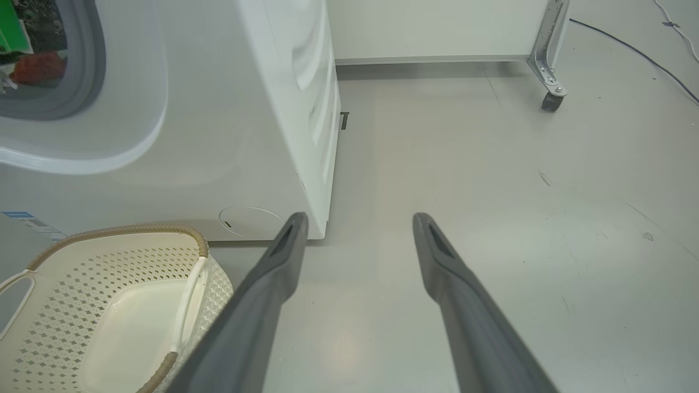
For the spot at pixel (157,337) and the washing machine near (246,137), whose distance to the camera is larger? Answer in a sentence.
In terms of distance to the camera, between the spot at pixel (157,337) and the washing machine near (246,137) the larger belongs to the spot at pixel (157,337).
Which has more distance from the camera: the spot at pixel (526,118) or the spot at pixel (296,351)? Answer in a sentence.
Between the spot at pixel (296,351) and the spot at pixel (526,118), the greater distance from the camera belongs to the spot at pixel (526,118).
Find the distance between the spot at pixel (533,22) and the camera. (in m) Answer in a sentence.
The spot at pixel (533,22) lies at roughly 0.669 metres from the camera.
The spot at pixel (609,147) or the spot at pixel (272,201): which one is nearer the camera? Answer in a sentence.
Between the spot at pixel (609,147) and the spot at pixel (272,201), the one closer to the camera is the spot at pixel (272,201).
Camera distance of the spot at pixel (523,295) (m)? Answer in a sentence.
Relative to the camera, the spot at pixel (523,295) sits at a depth of 0.419 metres.
